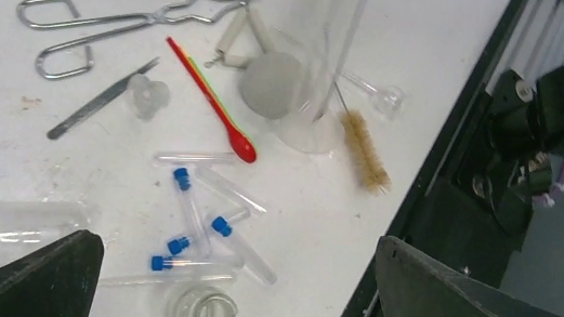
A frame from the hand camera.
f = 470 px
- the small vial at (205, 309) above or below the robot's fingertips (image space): below
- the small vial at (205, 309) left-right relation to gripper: left
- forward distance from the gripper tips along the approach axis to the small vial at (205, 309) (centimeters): 6.7
